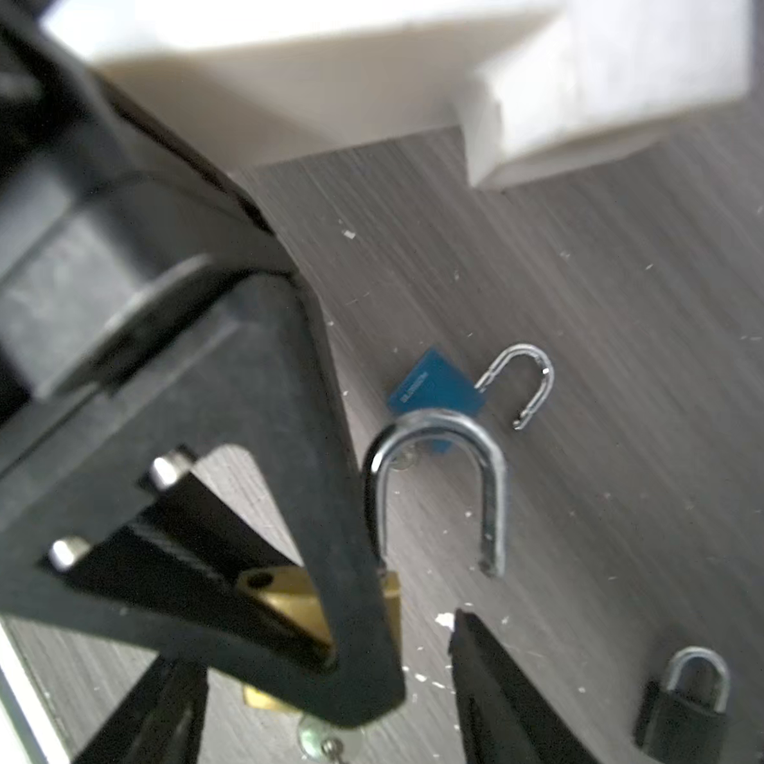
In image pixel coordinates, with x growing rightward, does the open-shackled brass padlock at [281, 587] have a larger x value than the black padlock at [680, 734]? no
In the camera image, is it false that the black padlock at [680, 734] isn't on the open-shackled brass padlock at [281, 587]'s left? no
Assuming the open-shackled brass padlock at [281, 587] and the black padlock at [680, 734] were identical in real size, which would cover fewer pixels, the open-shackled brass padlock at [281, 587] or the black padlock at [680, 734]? the black padlock
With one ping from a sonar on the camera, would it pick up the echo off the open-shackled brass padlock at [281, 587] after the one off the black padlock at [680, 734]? no
